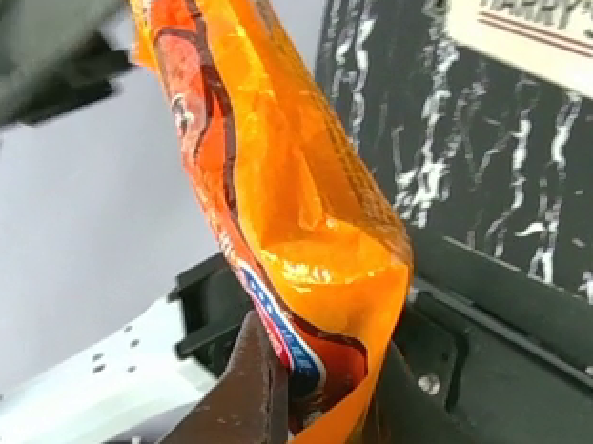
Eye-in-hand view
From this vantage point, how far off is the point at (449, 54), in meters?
0.513 m

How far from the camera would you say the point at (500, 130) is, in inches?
17.7 in

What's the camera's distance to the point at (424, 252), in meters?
0.527 m

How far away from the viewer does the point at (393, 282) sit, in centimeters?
10.0 cm

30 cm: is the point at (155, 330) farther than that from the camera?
yes

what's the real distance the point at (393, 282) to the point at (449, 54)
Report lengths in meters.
0.441 m

